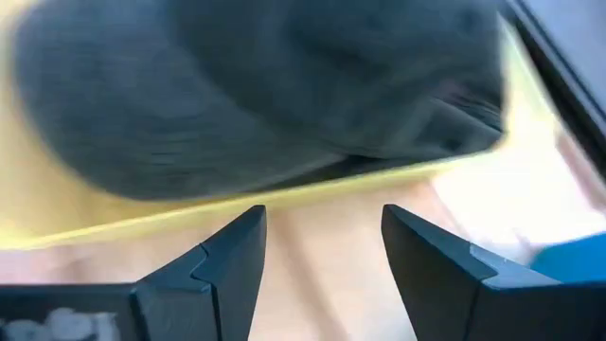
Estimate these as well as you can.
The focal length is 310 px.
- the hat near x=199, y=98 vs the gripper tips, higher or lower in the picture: higher
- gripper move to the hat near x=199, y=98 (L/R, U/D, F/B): left: 2 inches / up: 2 inches / forward: 2 inches
